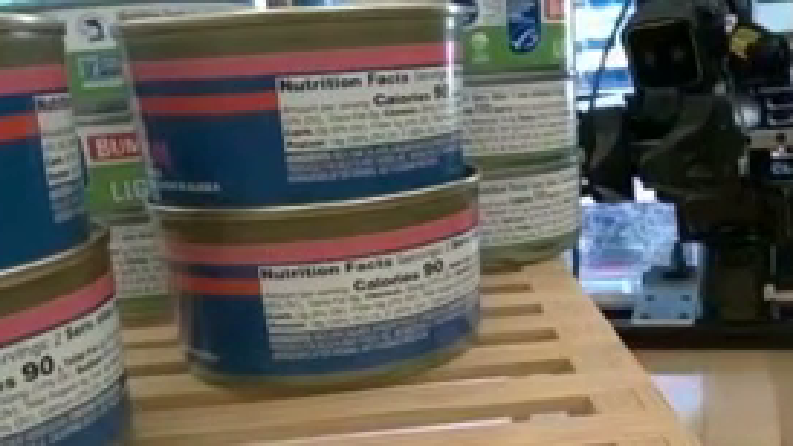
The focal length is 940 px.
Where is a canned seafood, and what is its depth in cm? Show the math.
Pixel: (325, 291)
Edges: (178, 302), (477, 272)
Span in the image = sqrt((477 - 178)^2 + (302 - 272)^2) = 301 px
True span ≈ 7.2 cm
Distance from the camera = focal length * true span / span in the image = 940 * 7.2 / 301 = 22.5 cm
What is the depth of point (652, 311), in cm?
76.9
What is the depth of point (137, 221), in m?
0.293
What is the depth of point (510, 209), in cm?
32.3
